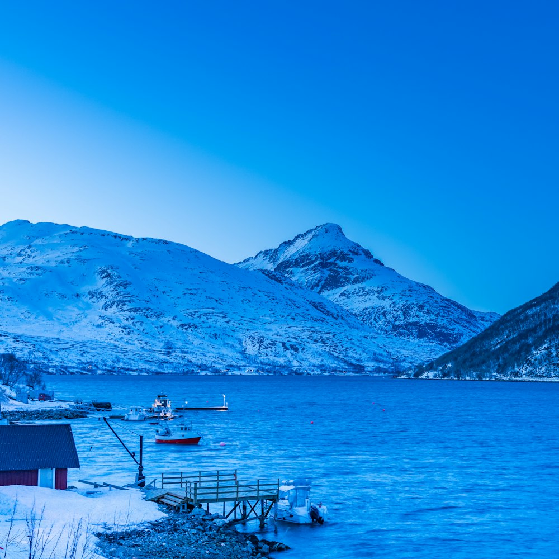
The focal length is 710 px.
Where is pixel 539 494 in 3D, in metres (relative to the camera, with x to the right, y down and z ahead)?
(22.71, 18.76, 62.38)

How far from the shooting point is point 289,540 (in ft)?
149

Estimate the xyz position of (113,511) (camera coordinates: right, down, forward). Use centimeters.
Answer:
(-1039, 1448, 4466)

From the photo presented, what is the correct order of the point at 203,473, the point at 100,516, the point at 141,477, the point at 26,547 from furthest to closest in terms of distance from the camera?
the point at 203,473 → the point at 141,477 → the point at 100,516 → the point at 26,547

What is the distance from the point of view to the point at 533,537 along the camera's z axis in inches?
1885

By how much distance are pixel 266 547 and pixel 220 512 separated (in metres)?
11.0

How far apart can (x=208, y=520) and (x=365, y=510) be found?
48.8 feet

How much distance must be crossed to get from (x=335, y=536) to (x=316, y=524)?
323cm

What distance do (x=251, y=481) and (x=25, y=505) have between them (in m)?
24.0

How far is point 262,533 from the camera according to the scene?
47.4 m

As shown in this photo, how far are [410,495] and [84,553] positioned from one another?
111 ft

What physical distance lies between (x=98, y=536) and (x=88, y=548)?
3.74 m

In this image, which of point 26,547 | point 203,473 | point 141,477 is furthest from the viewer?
point 203,473

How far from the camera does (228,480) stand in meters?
50.9

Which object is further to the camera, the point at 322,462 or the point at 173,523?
the point at 322,462

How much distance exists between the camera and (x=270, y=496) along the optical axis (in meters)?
50.1

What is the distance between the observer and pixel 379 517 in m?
52.6

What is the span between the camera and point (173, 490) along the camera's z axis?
169 feet

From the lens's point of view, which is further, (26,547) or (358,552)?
(358,552)

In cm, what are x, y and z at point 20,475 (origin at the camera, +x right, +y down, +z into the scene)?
(-1685, 1281, 4659)

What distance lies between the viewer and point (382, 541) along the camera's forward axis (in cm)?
4641

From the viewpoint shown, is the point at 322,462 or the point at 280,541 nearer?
the point at 280,541

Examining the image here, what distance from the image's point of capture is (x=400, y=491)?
62531 mm
